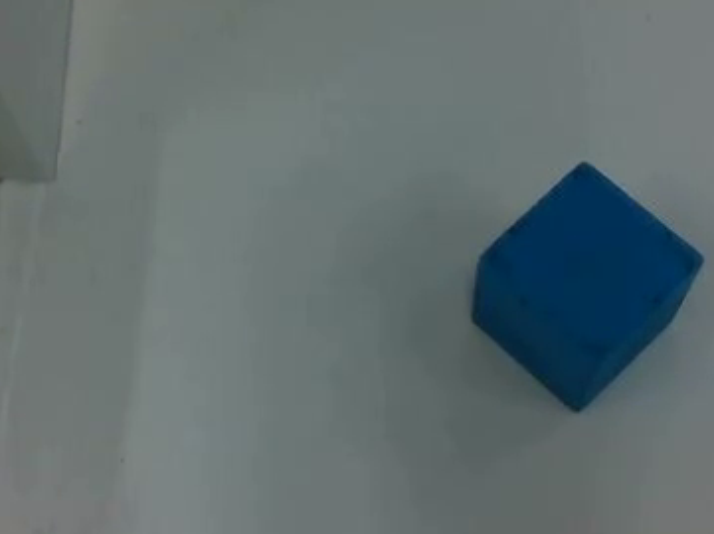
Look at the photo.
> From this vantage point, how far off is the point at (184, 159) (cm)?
44.1
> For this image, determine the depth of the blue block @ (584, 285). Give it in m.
0.358
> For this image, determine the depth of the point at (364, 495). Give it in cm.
38.2
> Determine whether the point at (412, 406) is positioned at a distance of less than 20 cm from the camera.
no
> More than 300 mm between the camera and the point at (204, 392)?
yes
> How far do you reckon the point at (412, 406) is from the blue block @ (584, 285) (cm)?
7.4
